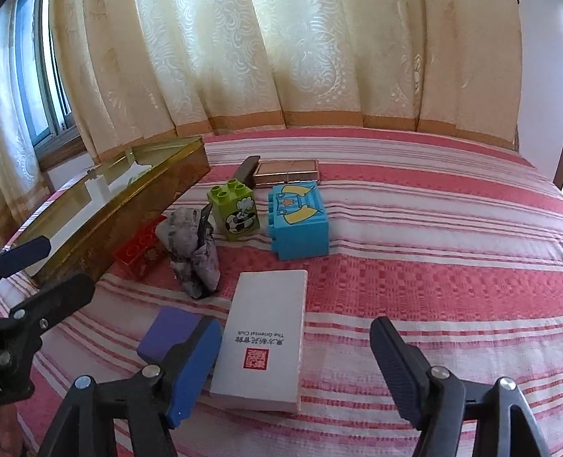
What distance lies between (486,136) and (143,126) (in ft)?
2.519

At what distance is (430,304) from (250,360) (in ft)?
0.389

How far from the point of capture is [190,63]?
43.2 centimetres

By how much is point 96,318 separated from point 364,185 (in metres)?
0.293

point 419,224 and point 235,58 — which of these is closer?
point 419,224

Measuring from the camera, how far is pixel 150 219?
0.860ft

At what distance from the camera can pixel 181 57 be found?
40.2cm

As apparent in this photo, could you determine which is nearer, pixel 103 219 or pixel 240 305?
pixel 240 305

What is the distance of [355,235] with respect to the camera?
205mm

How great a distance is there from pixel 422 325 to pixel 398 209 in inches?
4.94

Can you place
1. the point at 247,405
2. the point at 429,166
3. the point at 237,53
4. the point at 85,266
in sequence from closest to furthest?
the point at 247,405 < the point at 85,266 < the point at 429,166 < the point at 237,53

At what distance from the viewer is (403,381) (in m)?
0.067

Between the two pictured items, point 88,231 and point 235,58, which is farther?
point 235,58

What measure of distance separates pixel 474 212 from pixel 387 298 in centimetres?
16.2

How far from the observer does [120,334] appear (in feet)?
0.490

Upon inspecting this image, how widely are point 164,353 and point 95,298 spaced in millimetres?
122

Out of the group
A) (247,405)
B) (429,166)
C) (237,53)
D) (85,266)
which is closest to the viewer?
(247,405)

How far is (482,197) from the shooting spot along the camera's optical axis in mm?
235

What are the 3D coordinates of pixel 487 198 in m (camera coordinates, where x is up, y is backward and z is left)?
(0.043, -0.231, -0.244)

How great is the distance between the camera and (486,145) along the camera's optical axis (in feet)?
1.258

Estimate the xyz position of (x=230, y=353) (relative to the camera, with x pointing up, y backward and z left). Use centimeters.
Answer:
(-5.9, -10.9, 2.5)

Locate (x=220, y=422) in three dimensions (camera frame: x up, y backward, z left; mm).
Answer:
(-98, -101, 33)

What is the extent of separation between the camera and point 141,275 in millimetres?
191
